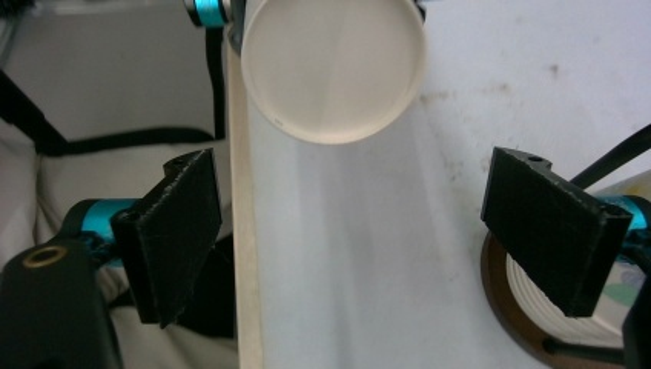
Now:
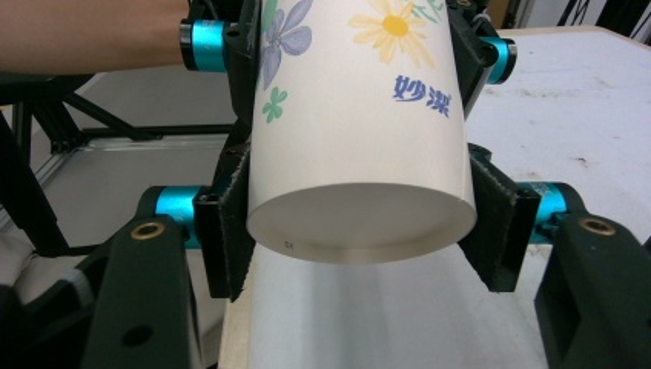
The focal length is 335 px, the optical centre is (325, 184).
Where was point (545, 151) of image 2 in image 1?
[523, 58]
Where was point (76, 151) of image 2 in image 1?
[22, 15]
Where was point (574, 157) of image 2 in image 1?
[549, 65]
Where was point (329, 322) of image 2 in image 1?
[317, 232]
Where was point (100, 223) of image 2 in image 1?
[81, 102]
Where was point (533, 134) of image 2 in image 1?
[517, 36]
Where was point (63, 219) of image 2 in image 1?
[40, 98]
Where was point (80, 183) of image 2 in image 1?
[43, 57]
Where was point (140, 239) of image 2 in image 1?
on the gripper
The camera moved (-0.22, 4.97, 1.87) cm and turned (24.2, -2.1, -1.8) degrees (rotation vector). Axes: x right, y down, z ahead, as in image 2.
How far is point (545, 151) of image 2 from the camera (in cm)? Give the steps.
In image 1: (523, 58)
Lens distortion: small
Without the rotation = (523, 58) rotated by (-24.2, 2.1, 1.8) degrees = (529, 210)
Parallax in y = 210 - 151 = 59 px
Pixels from centre = 210 - 184 = 26 px
Depth = (focal length · move down - pixels from centre · move ahead) / parallax = (335 · 4.97 - 26 · 1.87) / 59 = (1664.95 - 48.62) / 59 = 1616.33 / 59 = 27.4 cm
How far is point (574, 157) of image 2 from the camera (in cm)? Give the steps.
In image 1: (549, 65)
Lens distortion: small
Without the rotation = (549, 65) rotated by (-24.2, 2.1, 1.8) degrees = (556, 217)
Parallax in y = 217 - 157 = 60 px
Pixels from centre = 217 - 184 = 33 px
Depth = (focal length · move down - pixels from centre · move ahead) / parallax = (335 · 4.97 - 33 · 1.87) / 60 = (1664.95 - 61.71) / 60 = 1603.24 / 60 = 26.7 cm
